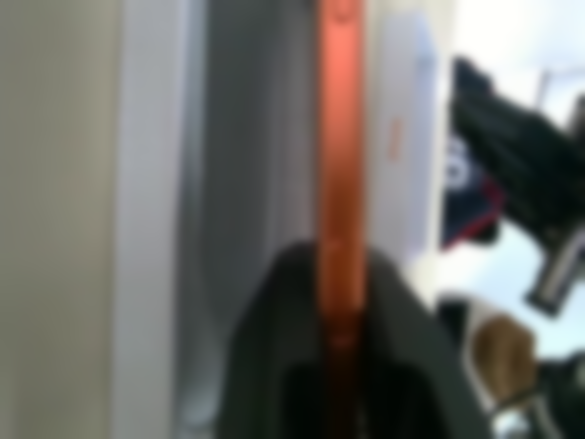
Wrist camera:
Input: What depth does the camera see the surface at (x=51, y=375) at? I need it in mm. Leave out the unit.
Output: 85
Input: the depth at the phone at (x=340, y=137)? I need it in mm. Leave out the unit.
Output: 65
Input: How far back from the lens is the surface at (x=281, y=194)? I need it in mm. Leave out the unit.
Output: 162
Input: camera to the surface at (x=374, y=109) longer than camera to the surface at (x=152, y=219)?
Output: Yes
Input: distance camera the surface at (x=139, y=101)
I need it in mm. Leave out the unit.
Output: 90
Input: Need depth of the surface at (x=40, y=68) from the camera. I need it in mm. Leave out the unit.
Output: 78
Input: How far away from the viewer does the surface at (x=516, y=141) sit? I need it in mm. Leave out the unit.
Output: 154
